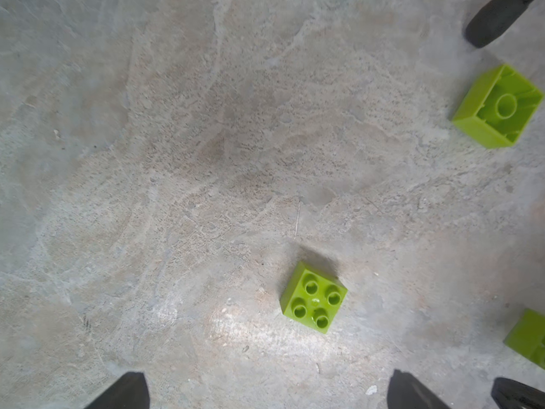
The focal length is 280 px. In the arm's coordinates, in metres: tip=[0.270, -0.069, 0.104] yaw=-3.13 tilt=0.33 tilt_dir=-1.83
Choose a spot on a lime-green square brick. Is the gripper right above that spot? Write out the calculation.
Lime-green square brick: pixel (311, 299)
Going straight down, the gripper lands at: (257, 285)
Offset right in the picture ≈ 0.032 m
Offset up in the picture ≈ -0.003 m
Picture right, in the arm's axes = (cos(yaw), sin(yaw)) = (cos(-3.13), sin(-3.13)) = (-1.000, -0.012)
Picture up, in the arm's axes = (-sin(yaw), cos(yaw)) = (0.012, -1.000)
Move = offset right × picture right + offset up × picture up = 0.032 × (-1.000, -0.012) + (-0.003) × (0.012, -1.000) = (-0.032, 0.003) m
Goal = tip + move = (0.270, -0.069) + (-0.032, 0.003) = (0.238, -0.066) m
Length of the move = √((-0.032)² + 0.003²) = 0.032 m
Lined up (within 0.02 m)? 0.032 ≥ 0.02, so no
